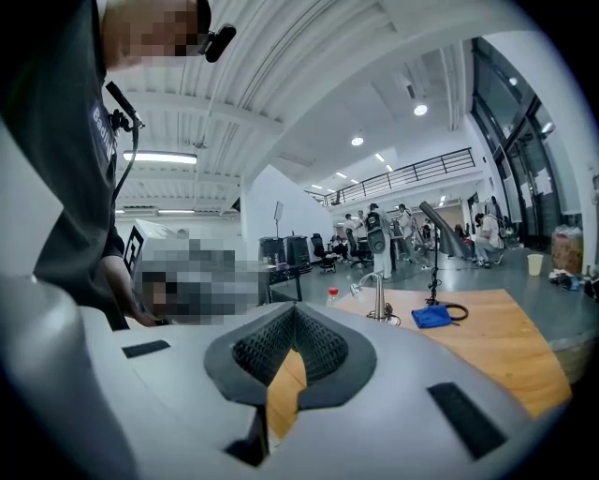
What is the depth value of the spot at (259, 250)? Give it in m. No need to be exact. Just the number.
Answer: 3.32
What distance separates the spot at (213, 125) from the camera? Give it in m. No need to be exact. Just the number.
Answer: 1.58
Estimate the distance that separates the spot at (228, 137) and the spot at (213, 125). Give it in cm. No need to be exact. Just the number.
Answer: 36
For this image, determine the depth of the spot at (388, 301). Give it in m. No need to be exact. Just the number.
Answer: 0.70
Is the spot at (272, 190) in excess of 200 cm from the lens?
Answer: yes
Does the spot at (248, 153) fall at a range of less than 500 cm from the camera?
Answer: yes
